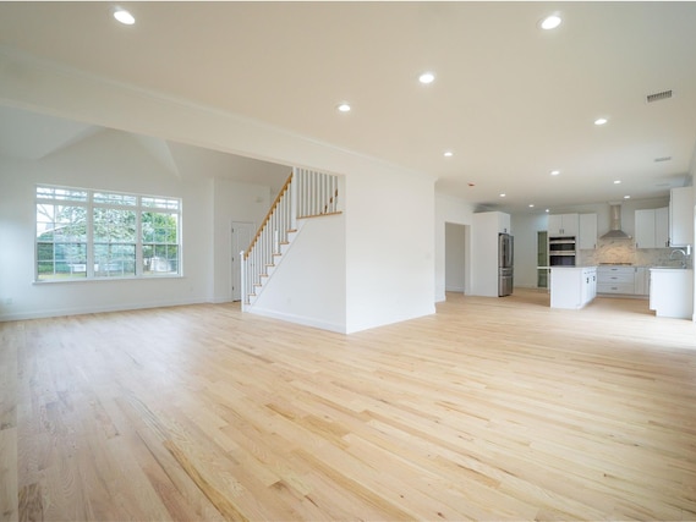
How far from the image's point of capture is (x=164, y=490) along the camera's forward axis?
1.71m

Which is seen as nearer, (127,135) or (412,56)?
(412,56)

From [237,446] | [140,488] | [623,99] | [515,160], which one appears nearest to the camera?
[140,488]

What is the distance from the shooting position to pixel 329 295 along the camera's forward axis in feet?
17.8

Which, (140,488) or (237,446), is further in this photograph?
(237,446)

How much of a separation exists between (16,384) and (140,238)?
5.55 metres

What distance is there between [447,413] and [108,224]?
8283 mm

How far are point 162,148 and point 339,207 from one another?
16.5 ft

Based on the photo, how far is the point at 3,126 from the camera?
567cm

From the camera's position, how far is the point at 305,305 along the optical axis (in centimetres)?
588

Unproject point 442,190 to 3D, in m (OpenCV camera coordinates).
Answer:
(2.36, -1.78, 8.39)

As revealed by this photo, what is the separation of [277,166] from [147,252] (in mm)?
3910

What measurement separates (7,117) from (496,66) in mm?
7377

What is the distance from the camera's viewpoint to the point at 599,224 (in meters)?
10.4

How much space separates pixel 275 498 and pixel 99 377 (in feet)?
8.85

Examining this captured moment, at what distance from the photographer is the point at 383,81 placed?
3076 mm

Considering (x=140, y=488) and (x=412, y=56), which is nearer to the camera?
(x=140, y=488)

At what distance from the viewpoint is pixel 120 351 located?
168 inches

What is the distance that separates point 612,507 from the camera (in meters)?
1.56

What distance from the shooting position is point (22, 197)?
257 inches

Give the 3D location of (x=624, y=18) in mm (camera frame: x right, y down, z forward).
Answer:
(1861, -1630, 2246)

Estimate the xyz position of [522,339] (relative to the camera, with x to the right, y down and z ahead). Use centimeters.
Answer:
(251, 112, 479)

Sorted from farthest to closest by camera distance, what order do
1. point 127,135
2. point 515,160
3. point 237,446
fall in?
1. point 127,135
2. point 515,160
3. point 237,446
